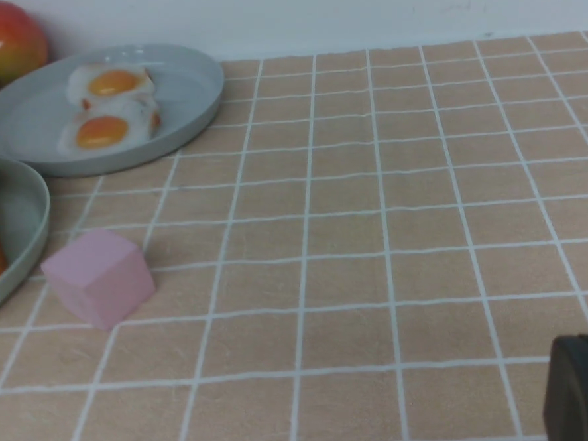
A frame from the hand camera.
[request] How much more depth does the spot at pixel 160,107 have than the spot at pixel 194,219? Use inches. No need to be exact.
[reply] 4
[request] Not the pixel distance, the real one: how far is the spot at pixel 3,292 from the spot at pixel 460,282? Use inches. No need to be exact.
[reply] 10
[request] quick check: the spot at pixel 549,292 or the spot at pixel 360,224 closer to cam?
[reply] spot at pixel 549,292
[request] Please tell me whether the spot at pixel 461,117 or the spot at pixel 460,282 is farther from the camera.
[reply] spot at pixel 461,117
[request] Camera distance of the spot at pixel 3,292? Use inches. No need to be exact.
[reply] 13
